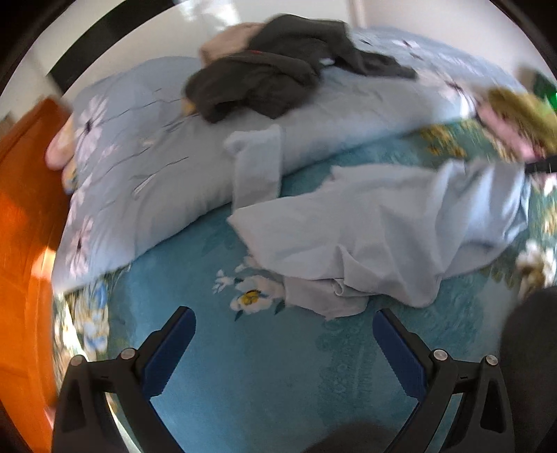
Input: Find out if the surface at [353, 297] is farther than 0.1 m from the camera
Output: Yep.
